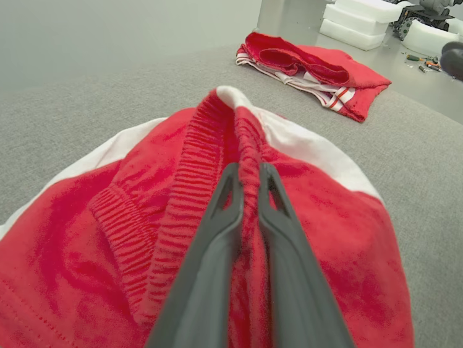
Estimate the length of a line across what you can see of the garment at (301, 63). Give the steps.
Real size ~ 19.0 cm
Edges: (247, 36), (373, 99)
Size in pixels = sqrt((373 - 247)**2 + (99 - 36)**2) = 141 px
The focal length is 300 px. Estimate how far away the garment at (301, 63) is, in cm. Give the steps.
Depth = focal length * real size / size in pixels = 300 * 19.0 / 141 = 40.4 cm
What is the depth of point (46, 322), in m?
0.121
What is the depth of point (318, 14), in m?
2.658
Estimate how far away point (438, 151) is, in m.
0.348
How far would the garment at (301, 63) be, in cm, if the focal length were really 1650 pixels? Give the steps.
Depth = focal length * real size / size in pixels = 1650 * 19.0 / 141 = 222.3 cm
